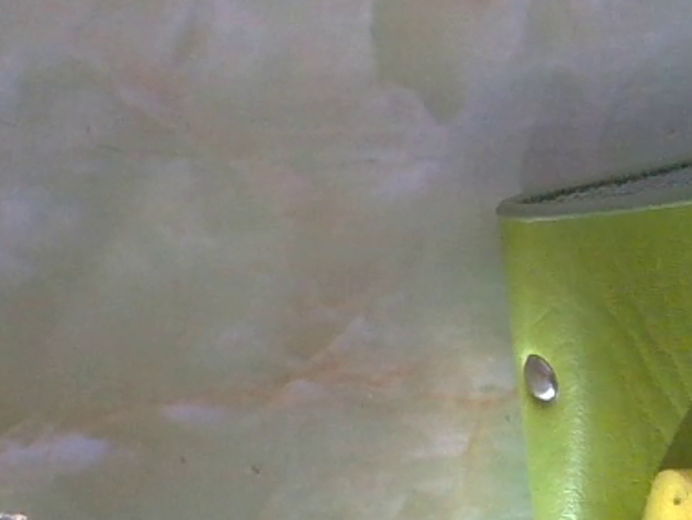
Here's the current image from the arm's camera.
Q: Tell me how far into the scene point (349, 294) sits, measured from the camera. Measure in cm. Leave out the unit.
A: 9.8
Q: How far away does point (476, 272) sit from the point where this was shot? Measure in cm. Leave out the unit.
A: 10.1
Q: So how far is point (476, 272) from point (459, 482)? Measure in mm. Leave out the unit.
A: 30
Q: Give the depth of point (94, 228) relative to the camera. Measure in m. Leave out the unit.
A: 0.090
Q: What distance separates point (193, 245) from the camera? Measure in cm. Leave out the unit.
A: 9.3
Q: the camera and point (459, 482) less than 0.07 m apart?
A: No.
